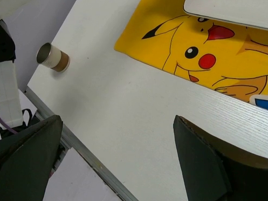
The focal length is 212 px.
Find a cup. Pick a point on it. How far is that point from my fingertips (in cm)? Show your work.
Where the fingertips would meet: pixel (117, 120), depth ≈ 14.9 cm
Cup: pixel (53, 58), depth ≈ 66.8 cm
Ahead = object depth − fingertip depth = 66.8 − 14.9 = 51.9 cm
Right of the fingertips ≈ -22.4 cm
Down from the fingertips ≈ -13.7 cm
Straight-line distance = √(ahead² + right² + down²) = √(51.9² + (-22.4)² + (-13.7)²) = 58.2 cm
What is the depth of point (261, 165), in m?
0.066
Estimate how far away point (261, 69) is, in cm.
37.6
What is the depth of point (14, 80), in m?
0.474
